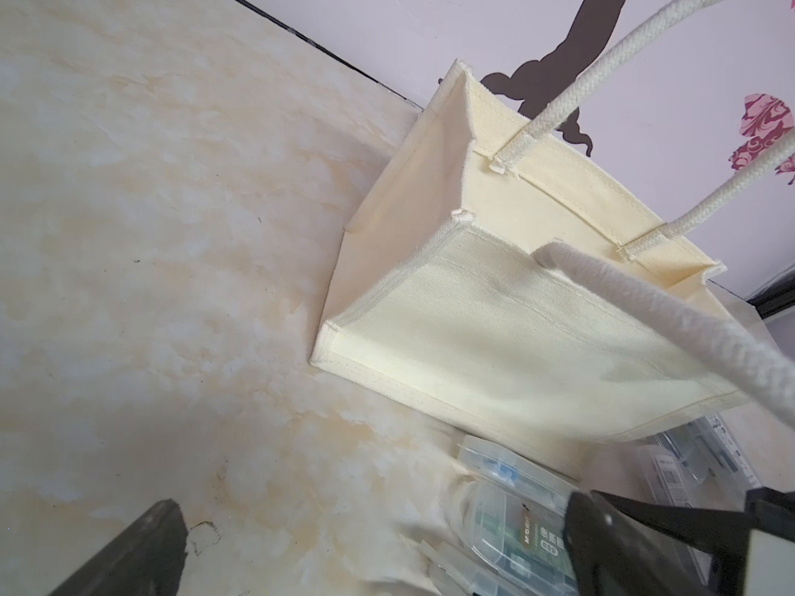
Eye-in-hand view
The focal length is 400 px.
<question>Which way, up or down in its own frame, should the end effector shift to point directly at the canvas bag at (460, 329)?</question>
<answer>Down</answer>
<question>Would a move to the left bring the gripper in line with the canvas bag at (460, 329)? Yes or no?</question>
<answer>No</answer>
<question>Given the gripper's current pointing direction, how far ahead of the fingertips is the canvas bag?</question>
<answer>Approx. 12.6 cm</answer>
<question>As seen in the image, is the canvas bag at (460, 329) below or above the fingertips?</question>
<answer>Above</answer>
